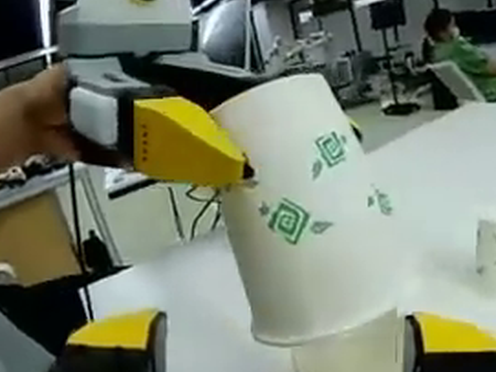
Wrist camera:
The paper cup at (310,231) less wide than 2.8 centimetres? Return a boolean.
False

